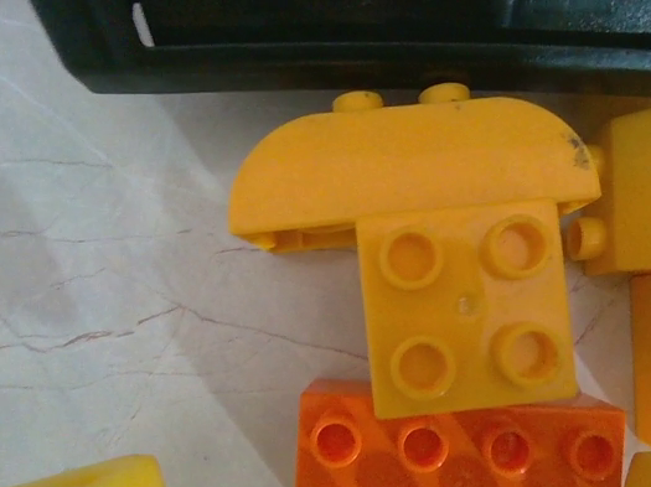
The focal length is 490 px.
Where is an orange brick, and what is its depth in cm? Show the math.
Position in the image: (459, 476)
Edge pixels: (296, 467), (620, 484)
Apparent size = √((620 - 296)² + (484 - 467)²) = 324 px
Physical size ≈ 6.1 cm
Depth = focal length × physical size / apparent size = 490 × 6.1 / 324 = 9.2 cm
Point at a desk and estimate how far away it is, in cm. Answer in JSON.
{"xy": [149, 307], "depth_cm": 11.1}
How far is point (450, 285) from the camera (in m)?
0.074
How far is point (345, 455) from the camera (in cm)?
9.0
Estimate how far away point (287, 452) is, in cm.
11.1
